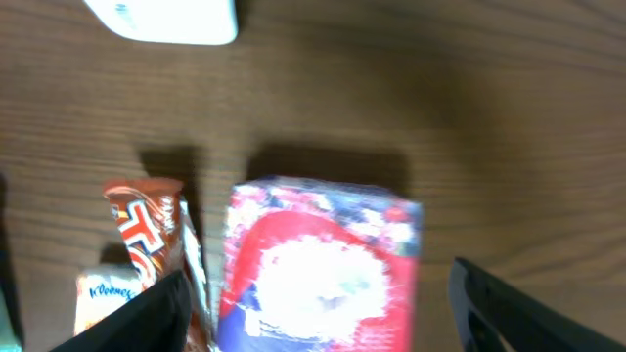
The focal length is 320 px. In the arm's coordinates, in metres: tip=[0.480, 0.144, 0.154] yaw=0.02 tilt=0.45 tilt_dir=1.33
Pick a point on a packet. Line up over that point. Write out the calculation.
Packet: at (323, 236)
Where the gripper would land: (290, 231)
Error right in the image ~ 0.020 m
Error up in the image ~ -0.002 m
Image right, in the arm's axes = (cos(yaw), sin(yaw)) = (cos(0.02), sin(0.02)) = (1.000, 0.020)
Image up, in the arm's axes = (-sin(yaw), cos(yaw)) = (-0.020, 1.000)
Move = error right * image right + error up * image up = 0.020 * (1.000, 0.020) + (-0.002) * (-0.020, 1.000) = (0.020, -0.002) m
Goal = tip + move = (0.480, 0.144) + (0.020, -0.002) = (0.500, 0.142) m
Distance to move = sqrt(0.020**2 + (-0.002)**2) = 0.02010 m
Lined up before the move (within 0.02 m)? 0.02010 >= 0.02, so no
